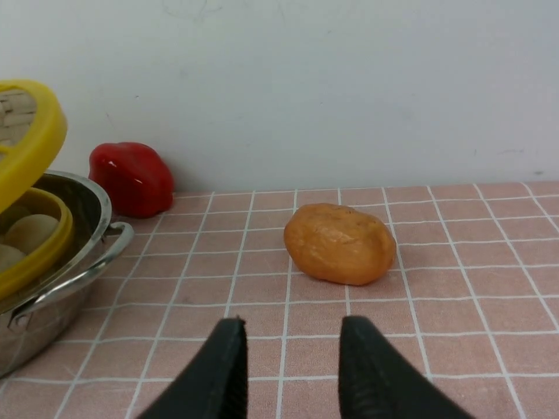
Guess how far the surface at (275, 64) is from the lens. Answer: Approximately 0.505 m.
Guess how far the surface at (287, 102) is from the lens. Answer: Approximately 0.525 m.
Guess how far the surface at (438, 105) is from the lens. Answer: Approximately 0.515 m.
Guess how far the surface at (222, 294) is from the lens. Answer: Approximately 0.413 m.
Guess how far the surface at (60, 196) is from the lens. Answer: Approximately 0.448 m.
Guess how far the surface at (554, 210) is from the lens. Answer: Approximately 0.482 m.
